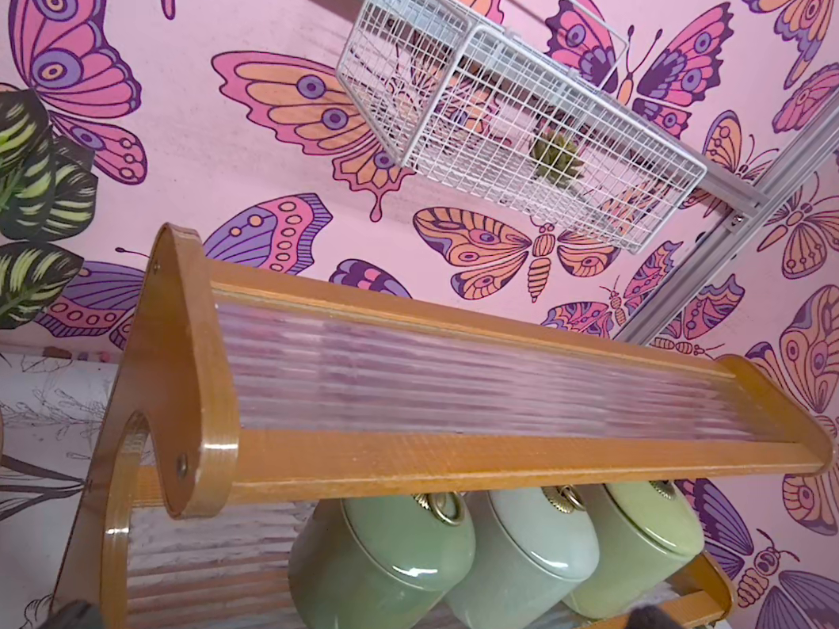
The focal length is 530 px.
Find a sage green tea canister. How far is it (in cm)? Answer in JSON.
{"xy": [383, 554], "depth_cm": 23.5}
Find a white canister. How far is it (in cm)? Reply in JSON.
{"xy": [536, 541], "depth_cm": 28.3}
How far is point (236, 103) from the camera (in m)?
0.456
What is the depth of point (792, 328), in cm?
72.6
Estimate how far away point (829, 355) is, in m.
0.690
